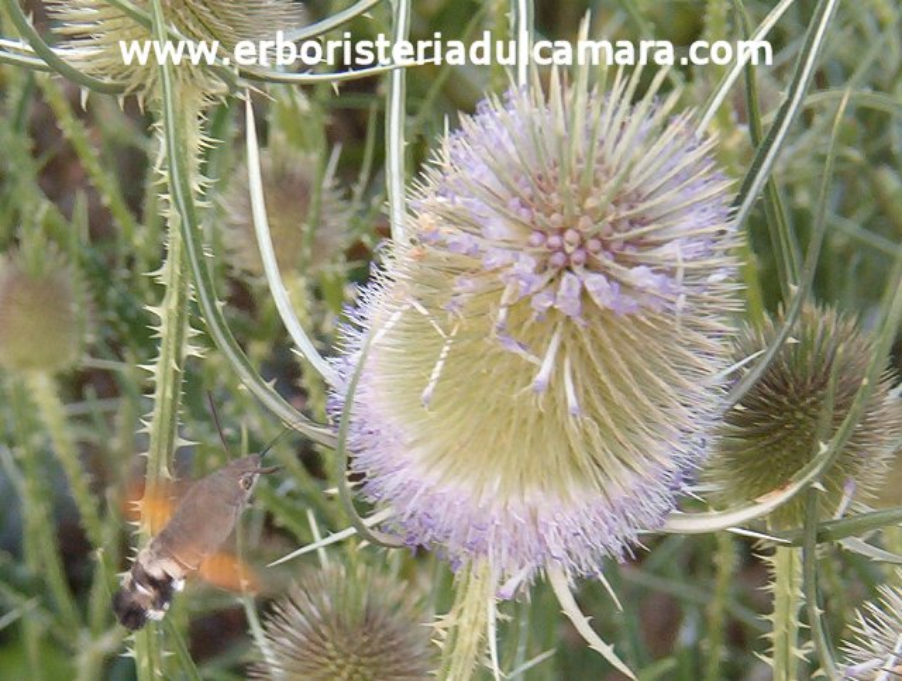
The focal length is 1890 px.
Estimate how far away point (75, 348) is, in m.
0.433
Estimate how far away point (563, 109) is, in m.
0.296
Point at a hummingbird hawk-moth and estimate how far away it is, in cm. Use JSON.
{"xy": [186, 539], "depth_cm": 31.8}
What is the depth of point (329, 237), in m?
0.439
